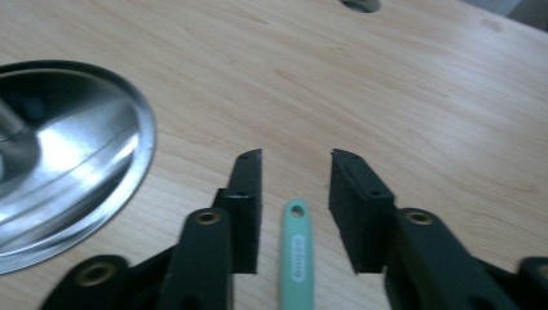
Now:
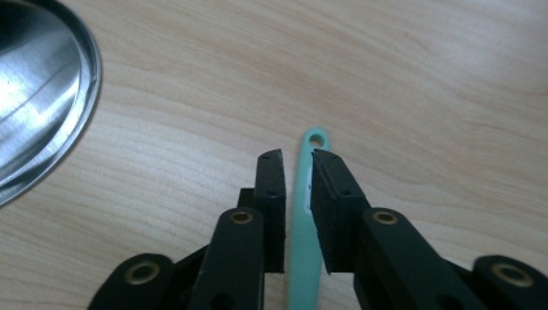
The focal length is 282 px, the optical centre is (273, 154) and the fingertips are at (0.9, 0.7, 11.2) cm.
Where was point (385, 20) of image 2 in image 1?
[394, 117]
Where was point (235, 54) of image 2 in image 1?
[270, 136]
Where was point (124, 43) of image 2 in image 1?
[177, 118]
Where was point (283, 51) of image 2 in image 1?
[310, 136]
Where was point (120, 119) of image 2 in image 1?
[168, 184]
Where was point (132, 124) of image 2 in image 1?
[177, 189]
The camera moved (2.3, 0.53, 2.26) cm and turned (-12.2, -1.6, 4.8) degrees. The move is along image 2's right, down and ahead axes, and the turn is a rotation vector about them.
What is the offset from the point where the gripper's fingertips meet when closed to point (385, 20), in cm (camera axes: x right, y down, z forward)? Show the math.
In image 1: (394, 117)
Lens distortion: small
Corrected for the turn = (394, 117) rotated by (12.2, 1.6, -4.8) degrees = (404, 41)
Shift in y = 41 - 20 = 21 px
Pixels from centre = 41 - 154 = -113 px
Depth = (focal length × move down - pixels from centre × move ahead) / shift = (282 × 0.53 - (-113) × 2.26) / 21 = (149.46 - (-255.38)) / 21 = 404.84 / 21 = 19.3 cm
Right of the camera ≈ 7.7 cm
Down from the camera ≈ -9.3 cm
From the fingertips = (right, down, depth) - fingertips = (7.7, -9.3, 19.3) - (0.9, 0.7, 11.2) = (6.8, -10.0, 8.1) cm
If I closed now, would that point be between the fingertips? no
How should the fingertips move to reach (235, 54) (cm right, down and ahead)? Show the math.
In image 1: (270, 136)
Lens distortion: small
Corrected for the turn = (270, 136) rotated by (12.2, 1.6, -4.8) degrees = (274, 74)
Shift in x = 274 - 235 = 39 px
Pixels from centre = 274 - 273 = 1 px
Depth = (focal length × move right - pixels from centre × move ahead) / shift = (282 × 2.3 - 1 × 2.26) / 39 = (648.6 - 2.26) / 39 = 646.34 / 39 = 16.6 cm
Right of the camera = (x - centre x) × depth / focal length = (235 - 273) × 16.6 / 282 = -2.2 cm
Down from the camera = (y - centre y) × depth / focal length = (54 - 154) × 16.6 / 282 = -5.9 cm
From the fingertips = (right, down, depth) - fingertips = (-2.2, -5.9, 16.6) - (0.9, 0.7, 11.2) = (-3.1, -6.6, 5.4) cm
If I closed now, would that point be between the fingertips? no
